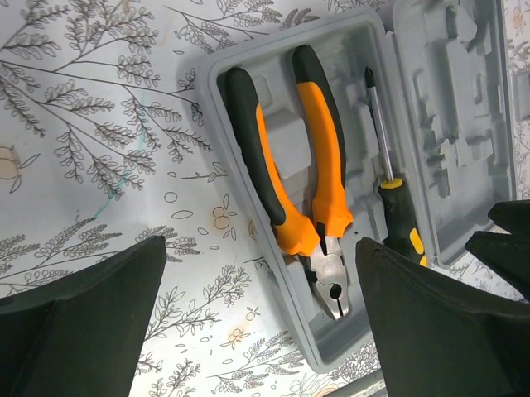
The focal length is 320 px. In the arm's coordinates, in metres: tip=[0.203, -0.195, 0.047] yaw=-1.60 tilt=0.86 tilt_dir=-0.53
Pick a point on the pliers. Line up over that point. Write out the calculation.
Pliers: pixel (302, 237)
Spot straight below the gripper: (226, 226)
Error right in the picture ≈ 0.035 m
Error up in the picture ≈ -0.005 m
Picture right, in the arm's axes = (cos(yaw), sin(yaw)) = (cos(-1.60), sin(-1.60)) = (-0.029, -1.000)
Picture up, in the arm's axes = (-sin(yaw), cos(yaw)) = (1.000, -0.029)
Move = error right × picture right + error up × picture up = 0.035 × (-0.029, -1.000) + (-0.005) × (1.000, -0.029) = (-0.006, -0.035) m
Target = tip + move = (0.203, -0.195) + (-0.006, -0.035) = (0.197, -0.230) m
Distance to move = √((-0.006)² + (-0.035)²) = 0.036 m
Lined up before the move (within 0.02 m)? 0.036 ≥ 0.02, so no
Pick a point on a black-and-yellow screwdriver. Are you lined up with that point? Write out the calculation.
Black-and-yellow screwdriver: pixel (403, 239)
Spot straight below the gripper: (226, 226)
Error right in the picture ≈ 0.117 m
Error up in the picture ≈ -0.016 m
Picture right, in the arm's axes = (cos(yaw), sin(yaw)) = (cos(-1.60), sin(-1.60)) = (-0.029, -1.000)
Picture up, in the arm's axes = (-sin(yaw), cos(yaw)) = (1.000, -0.029)
Move = error right × picture right + error up × picture up = 0.117 × (-0.029, -1.000) + (-0.016) × (1.000, -0.029) = (-0.019, -0.117) m
Target = tip + move = (0.203, -0.195) + (-0.019, -0.117) = (0.184, -0.312) m
Distance to move = √((-0.019)² + (-0.117)²) = 0.119 m
Lined up (within 0.02 m)? 0.119 ≥ 0.02, so no
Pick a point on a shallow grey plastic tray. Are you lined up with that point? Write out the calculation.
Shallow grey plastic tray: pixel (435, 55)
Spot straight below the gripper: (226, 226)
Error right in the picture ≈ 0.164 m
Error up in the picture ≈ 0.115 m
Picture right, in the arm's axes = (cos(yaw), sin(yaw)) = (cos(-1.60), sin(-1.60)) = (-0.029, -1.000)
Picture up, in the arm's axes = (-sin(yaw), cos(yaw)) = (1.000, -0.029)
Move = error right × picture right + error up × picture up = 0.164 × (-0.029, -1.000) + 0.115 × (1.000, -0.029) = (0.110, -0.167) m
Target = tip + move = (0.203, -0.195) + (0.110, -0.167) = (0.313, -0.362) m
Distance to move = √(0.110² + (-0.167)²) = 0.200 m
Lined up (within 0.02 m)? 0.200 ≥ 0.02, so no
